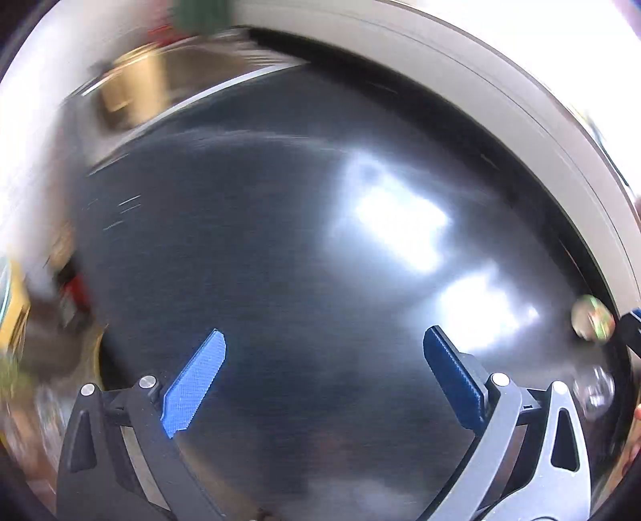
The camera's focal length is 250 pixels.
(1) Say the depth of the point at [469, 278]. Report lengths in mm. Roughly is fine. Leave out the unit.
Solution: 235
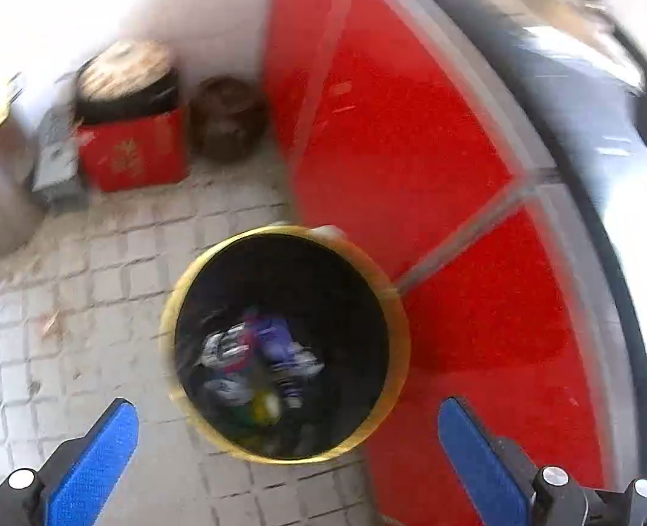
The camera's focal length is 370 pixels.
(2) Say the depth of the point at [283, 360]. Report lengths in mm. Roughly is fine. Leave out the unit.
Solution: 559
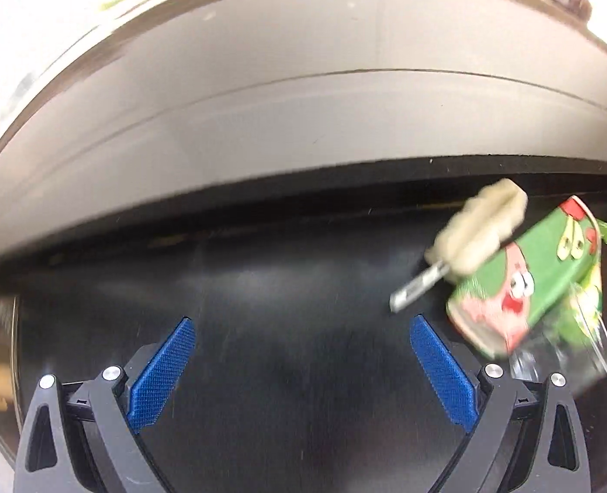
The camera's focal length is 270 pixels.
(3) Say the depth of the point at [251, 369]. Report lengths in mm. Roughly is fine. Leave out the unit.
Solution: 182
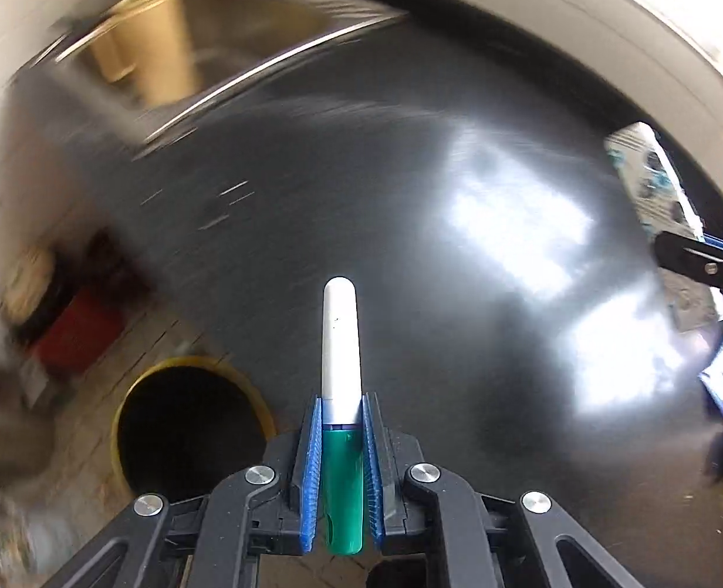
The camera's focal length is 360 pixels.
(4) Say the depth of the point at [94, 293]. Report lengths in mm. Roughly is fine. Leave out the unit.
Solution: 820
